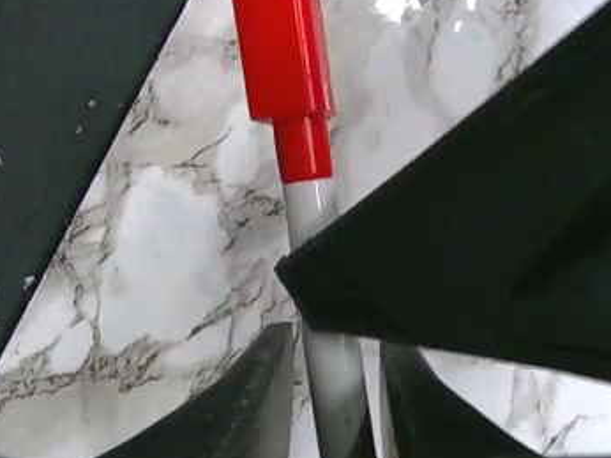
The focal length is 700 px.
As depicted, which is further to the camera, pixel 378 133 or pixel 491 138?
pixel 378 133

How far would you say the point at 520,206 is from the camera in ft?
0.305

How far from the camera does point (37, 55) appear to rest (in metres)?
0.214

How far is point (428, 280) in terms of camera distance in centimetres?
10.0

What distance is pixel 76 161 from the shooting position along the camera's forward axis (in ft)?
0.711

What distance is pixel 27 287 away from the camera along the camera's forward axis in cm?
21.4

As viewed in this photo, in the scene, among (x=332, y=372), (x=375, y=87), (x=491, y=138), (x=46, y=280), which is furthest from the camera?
(x=375, y=87)

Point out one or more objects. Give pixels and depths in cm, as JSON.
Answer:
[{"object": "pen", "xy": [343, 439], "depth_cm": 11.3}]

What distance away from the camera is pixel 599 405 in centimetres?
26.2

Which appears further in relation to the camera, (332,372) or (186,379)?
(186,379)

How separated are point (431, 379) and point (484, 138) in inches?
1.48

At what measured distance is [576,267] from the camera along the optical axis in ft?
0.300

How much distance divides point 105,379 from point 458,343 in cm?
14.9

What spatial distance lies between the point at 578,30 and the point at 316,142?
45 millimetres

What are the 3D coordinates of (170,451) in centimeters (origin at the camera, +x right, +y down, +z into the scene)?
(-1.6, 2.6, 8.2)

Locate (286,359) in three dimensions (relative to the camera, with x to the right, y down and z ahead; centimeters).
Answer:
(-0.3, 2.3, 12.5)

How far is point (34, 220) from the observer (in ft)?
0.702
